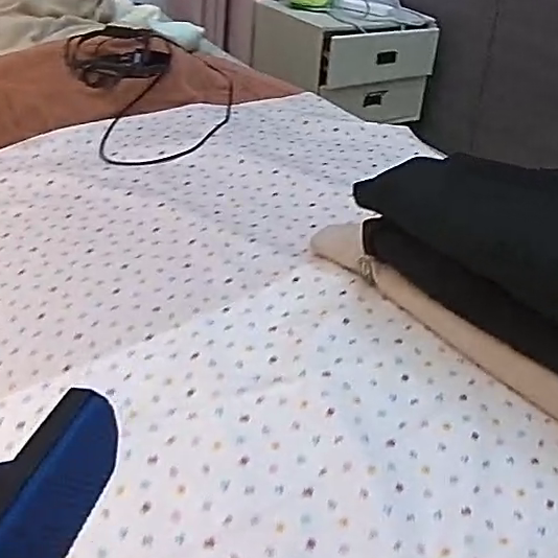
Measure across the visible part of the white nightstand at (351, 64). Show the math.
Real size ~ 52.8 cm
Endpoints: (252, 50), (429, 75)
Size in the image = sqrt((429 - 252)**2 + (75 - 50)**2) = 179 px
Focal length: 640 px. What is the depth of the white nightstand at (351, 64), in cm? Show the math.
Distance = focal length * real size / size in the image = 640 * 52.8 / 179 = 188.8 cm
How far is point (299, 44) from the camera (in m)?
1.655
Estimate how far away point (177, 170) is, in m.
0.759
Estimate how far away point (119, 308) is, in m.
0.524
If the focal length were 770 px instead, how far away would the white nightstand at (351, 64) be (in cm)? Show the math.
Distance = focal length * real size / size in the image = 770 * 52.8 / 179 = 227.1 cm
